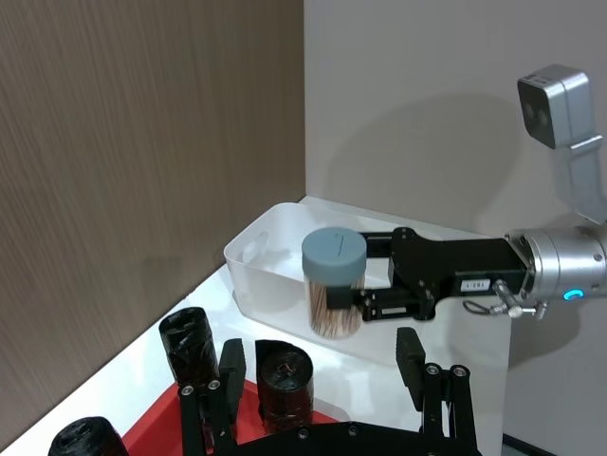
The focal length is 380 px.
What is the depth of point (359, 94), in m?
0.778
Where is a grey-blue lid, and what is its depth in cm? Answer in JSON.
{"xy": [334, 252], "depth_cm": 28.1}
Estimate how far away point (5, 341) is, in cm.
39.8
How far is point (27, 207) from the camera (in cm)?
38.7
